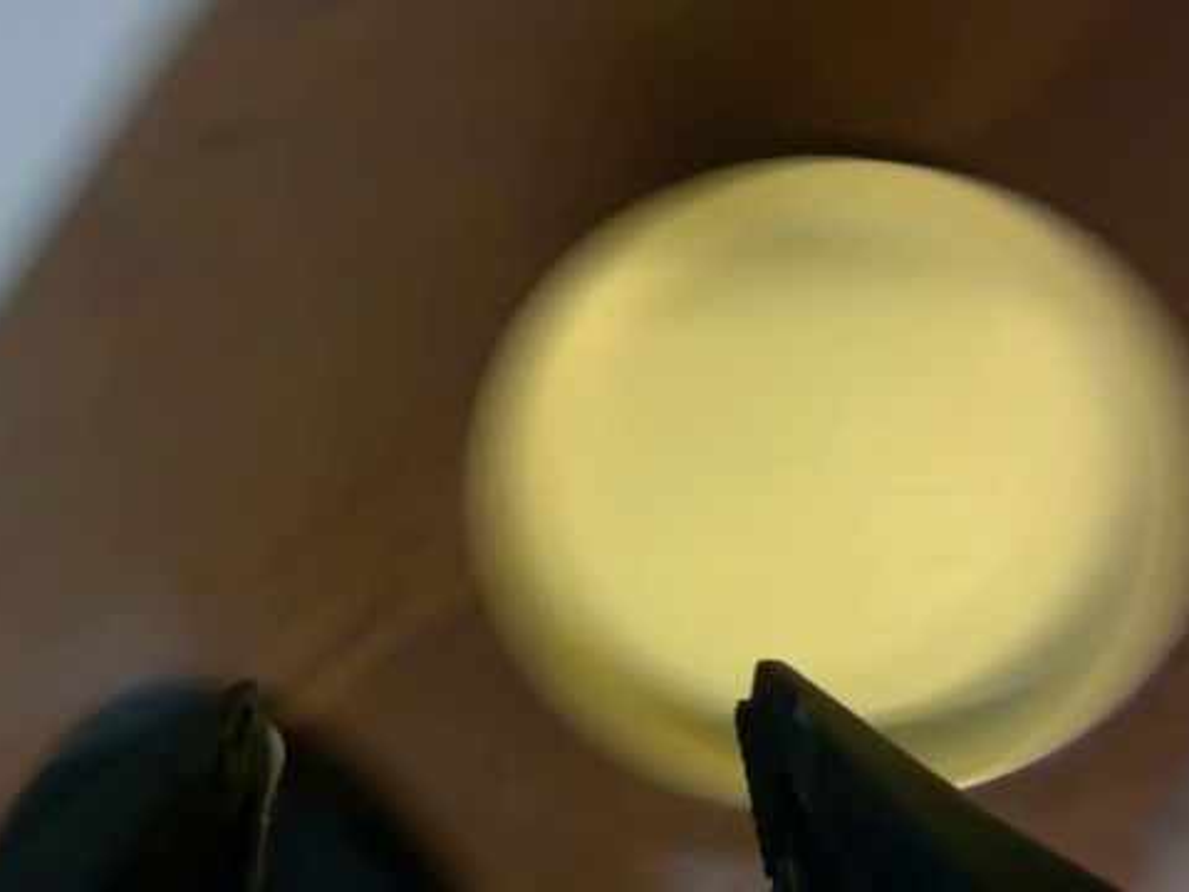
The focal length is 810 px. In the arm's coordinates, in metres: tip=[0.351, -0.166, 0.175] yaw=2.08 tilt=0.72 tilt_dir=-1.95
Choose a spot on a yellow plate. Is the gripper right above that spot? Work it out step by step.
Yellow plate: pixel (845, 449)
Where the gripper would land: (763, 611)
Error right in the image ≈ 0.026 m
Error up in the image ≈ 0.049 m
Image right, in the arm's axes = (cos(yaw), sin(yaw)) = (cos(2.08), sin(2.08)) = (-0.487, 0.873)
Image up, in the arm's axes = (-sin(yaw), cos(yaw)) = (-0.873, -0.487)
Move = error right * image right + error up * image up = 0.026 * (-0.487, 0.873) + 0.049 * (-0.873, -0.487) = (-0.055, -0.001) m
Goal = tip + move = (0.351, -0.166) + (-0.055, -0.001) = (0.296, -0.167) m
Length of the move = sqrt((-0.055)^2 + (-0.001)^2) = 0.055 m
Lined up (within 0.02 m)? 0.055 >= 0.02, so no
